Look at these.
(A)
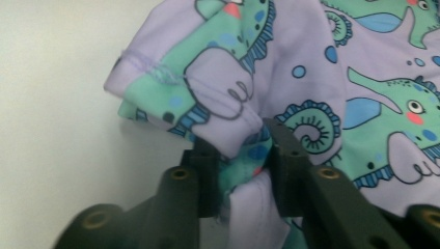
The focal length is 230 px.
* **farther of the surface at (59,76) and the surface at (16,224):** the surface at (59,76)
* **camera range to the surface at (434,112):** 9.6 cm
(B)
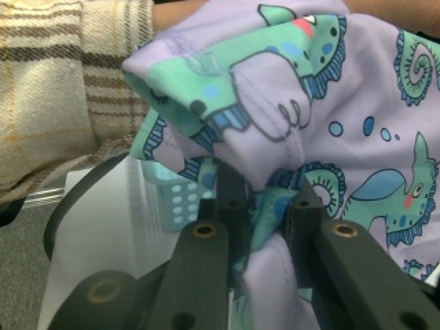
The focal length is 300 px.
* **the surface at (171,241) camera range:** 32.4 cm
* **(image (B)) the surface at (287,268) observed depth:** 7.8 cm
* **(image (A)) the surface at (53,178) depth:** 9.9 cm
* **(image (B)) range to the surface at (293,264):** 8.1 cm
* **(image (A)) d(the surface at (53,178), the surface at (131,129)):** 3.9 cm
